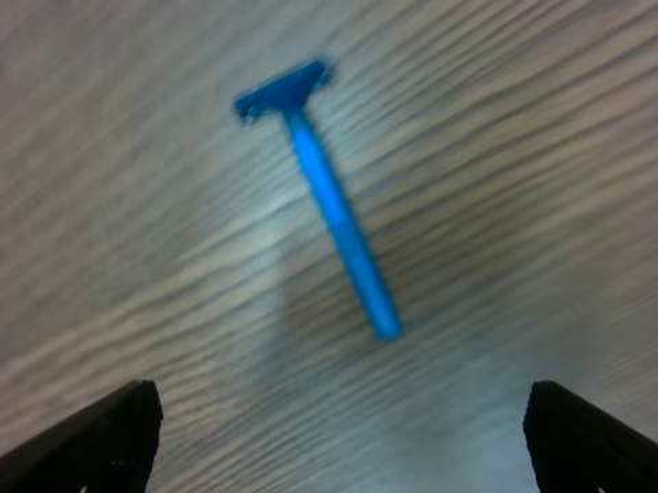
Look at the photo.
the spot at pixel (365, 132) distance from viewpoint:
0.18 meters.
camera-to-spot at pixel (78, 226) distance:
0.20 meters.
the spot at pixel (291, 110) or the spot at pixel (187, 395) nearer camera:
The spot at pixel (291, 110).
